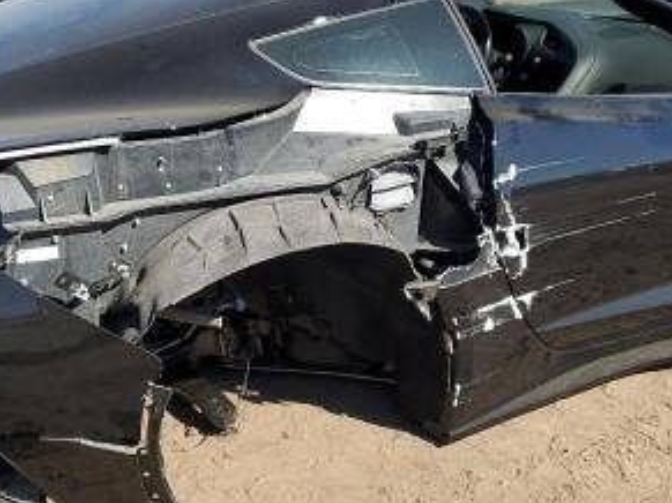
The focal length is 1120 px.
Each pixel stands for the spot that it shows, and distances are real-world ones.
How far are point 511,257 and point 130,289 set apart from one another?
1.00 metres

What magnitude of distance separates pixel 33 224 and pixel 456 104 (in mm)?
1172

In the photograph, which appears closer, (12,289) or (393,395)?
(12,289)

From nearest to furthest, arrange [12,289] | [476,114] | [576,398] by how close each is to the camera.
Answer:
1. [12,289]
2. [476,114]
3. [576,398]

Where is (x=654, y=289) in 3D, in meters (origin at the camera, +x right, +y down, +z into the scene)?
(0.94, 0.11, 3.26)

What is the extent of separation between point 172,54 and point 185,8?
0.25m

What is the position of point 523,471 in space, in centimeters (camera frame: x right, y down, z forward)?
(51, 60, 306)

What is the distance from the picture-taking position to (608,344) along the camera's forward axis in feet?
10.6

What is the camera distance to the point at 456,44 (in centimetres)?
302

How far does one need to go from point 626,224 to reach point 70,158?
1.55 m

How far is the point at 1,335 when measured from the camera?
2251 mm

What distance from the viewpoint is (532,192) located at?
9.52 ft

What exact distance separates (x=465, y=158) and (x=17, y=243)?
1161 mm

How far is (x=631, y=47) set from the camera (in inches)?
136

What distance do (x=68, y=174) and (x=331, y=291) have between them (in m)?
0.89

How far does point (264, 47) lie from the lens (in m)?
2.80

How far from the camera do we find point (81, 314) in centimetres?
247

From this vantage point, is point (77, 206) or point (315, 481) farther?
point (315, 481)

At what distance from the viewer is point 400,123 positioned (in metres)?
2.86

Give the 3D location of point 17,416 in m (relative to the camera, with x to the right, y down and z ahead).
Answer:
(-0.65, 0.34, 2.33)

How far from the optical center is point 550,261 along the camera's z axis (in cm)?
298

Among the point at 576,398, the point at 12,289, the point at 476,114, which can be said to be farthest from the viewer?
the point at 576,398

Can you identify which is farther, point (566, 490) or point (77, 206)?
point (566, 490)
